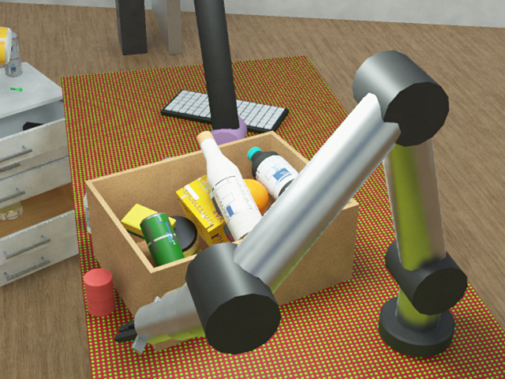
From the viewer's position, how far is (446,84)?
371.4 centimetres

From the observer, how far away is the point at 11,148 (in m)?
2.280

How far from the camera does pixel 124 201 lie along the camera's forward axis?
153.4 centimetres

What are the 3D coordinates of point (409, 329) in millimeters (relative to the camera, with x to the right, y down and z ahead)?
(263, 235, 1358)

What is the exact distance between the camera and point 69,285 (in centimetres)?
249.5

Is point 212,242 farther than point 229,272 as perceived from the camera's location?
Yes

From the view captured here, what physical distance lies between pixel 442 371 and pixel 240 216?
1.377ft

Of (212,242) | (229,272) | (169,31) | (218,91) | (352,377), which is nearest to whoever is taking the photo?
(229,272)

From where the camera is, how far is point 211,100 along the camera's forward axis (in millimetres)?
1642

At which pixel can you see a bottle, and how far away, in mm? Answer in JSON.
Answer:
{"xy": [229, 189], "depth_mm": 1398}

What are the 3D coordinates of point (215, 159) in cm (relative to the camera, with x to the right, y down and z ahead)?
(-6.7, -5.3, 144.0)

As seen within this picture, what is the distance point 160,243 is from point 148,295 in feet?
0.405

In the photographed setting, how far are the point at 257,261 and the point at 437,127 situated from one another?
31.7cm

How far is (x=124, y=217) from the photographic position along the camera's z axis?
1.485m

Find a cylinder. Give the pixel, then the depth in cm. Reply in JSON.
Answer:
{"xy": [99, 292], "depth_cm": 139.6}

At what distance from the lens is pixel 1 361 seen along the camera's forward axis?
2.224m

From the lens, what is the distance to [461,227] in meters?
2.780

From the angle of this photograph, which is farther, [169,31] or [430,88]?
[169,31]

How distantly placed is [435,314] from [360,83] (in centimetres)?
44.0
